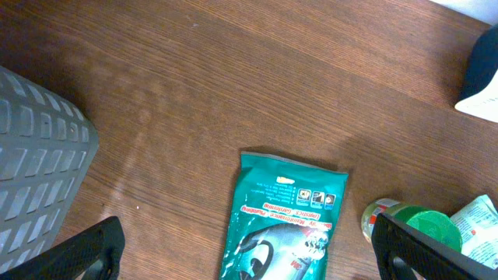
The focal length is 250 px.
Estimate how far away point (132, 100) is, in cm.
33.9
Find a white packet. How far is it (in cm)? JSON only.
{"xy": [475, 220], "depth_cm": 31.7}
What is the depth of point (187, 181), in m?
0.33
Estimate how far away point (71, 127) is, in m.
0.25
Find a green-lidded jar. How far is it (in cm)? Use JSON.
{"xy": [424, 218], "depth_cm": 25.8}
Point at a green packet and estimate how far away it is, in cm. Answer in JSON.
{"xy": [289, 191], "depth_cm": 31.4}
